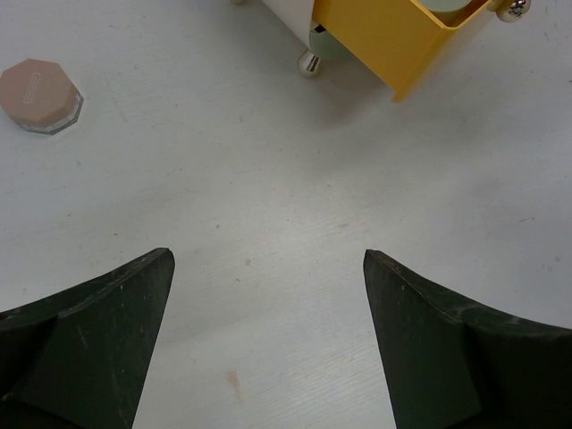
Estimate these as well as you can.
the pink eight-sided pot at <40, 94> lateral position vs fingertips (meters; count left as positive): 0.22
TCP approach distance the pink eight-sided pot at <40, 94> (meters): 0.21
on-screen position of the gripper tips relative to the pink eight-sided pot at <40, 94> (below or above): below
